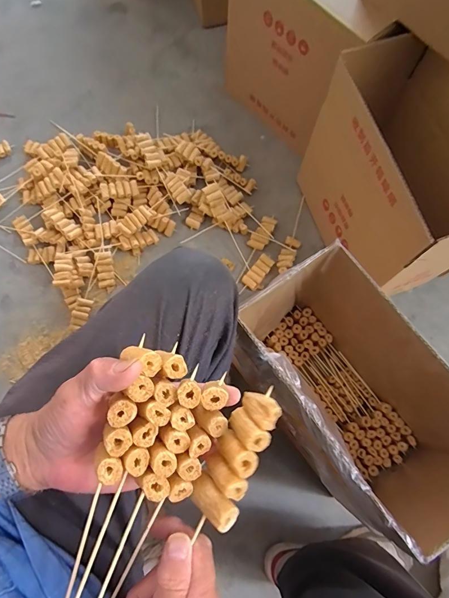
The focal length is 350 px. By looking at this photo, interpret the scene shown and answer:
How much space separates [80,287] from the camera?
2.702 feet

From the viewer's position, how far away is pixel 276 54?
0.847 metres

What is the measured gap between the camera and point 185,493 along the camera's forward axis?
9.46 inches

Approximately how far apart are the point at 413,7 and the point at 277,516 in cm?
95.5

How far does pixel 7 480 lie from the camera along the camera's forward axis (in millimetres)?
250

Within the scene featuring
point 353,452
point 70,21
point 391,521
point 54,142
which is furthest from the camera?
point 70,21

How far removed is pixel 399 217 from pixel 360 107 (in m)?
0.209

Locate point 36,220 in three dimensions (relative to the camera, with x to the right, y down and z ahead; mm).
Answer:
(-455, -179, 850)

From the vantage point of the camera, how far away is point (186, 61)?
1074 mm

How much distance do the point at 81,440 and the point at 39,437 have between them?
0.098ft

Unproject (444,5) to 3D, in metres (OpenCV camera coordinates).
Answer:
(0.343, -0.454, 0.601)

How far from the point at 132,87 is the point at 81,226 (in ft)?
1.522

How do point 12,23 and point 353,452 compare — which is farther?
point 12,23

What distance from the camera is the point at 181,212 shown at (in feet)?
2.930

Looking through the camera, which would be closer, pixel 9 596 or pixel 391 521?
pixel 9 596

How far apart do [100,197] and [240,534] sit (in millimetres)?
825

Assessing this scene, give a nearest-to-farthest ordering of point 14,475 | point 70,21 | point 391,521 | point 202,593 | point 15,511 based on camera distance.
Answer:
1. point 202,593
2. point 14,475
3. point 15,511
4. point 391,521
5. point 70,21

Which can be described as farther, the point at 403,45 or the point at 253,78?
the point at 253,78

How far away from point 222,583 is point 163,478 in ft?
2.002

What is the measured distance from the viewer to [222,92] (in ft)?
3.374

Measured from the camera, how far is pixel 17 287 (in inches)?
32.70

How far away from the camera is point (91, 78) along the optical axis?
1.074 m

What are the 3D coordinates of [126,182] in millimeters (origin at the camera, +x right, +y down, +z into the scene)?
(-242, -276, 878)
